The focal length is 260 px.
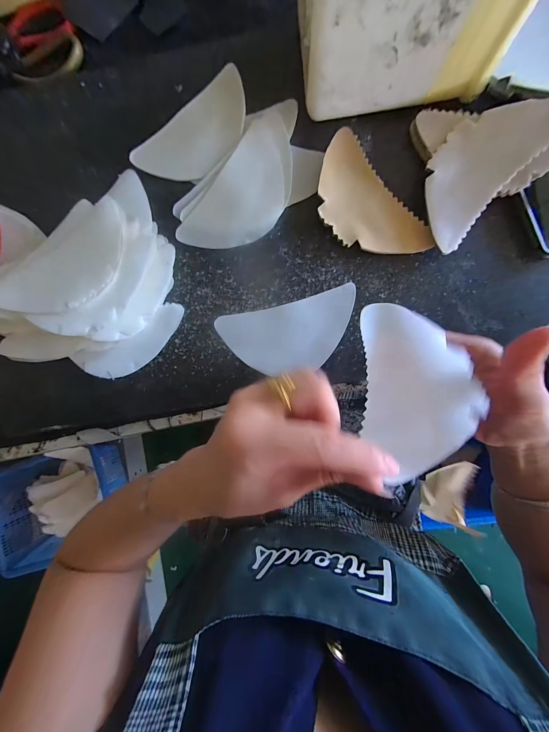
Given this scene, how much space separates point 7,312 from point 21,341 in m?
0.030

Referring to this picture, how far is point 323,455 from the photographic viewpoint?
0.120 metres

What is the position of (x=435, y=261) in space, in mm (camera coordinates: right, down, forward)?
(166, -107, 264)

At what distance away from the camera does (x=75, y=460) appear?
750mm

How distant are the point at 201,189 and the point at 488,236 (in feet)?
0.995

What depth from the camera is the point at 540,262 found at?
0.258 metres

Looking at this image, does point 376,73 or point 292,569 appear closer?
point 292,569

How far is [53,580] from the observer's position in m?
0.211

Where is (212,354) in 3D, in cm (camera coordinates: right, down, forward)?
(-6.6, -1.3, 27.5)

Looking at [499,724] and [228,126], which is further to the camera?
[228,126]

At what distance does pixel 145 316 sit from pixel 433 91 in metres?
0.360

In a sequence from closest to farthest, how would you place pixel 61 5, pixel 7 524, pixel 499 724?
pixel 499 724
pixel 61 5
pixel 7 524

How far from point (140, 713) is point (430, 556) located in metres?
0.242

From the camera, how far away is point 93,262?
253mm

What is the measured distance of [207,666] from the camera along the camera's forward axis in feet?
0.493

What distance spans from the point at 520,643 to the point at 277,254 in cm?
35.4

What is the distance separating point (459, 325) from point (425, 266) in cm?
7.0

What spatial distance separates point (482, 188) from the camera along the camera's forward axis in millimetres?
242

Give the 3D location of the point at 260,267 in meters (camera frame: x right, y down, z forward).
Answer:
(-0.015, -0.106, 0.274)

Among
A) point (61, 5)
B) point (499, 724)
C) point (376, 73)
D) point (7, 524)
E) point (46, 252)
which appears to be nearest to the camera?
point (499, 724)

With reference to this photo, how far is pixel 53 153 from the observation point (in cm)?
29.3

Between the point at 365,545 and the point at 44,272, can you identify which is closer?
the point at 365,545

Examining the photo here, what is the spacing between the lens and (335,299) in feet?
0.874
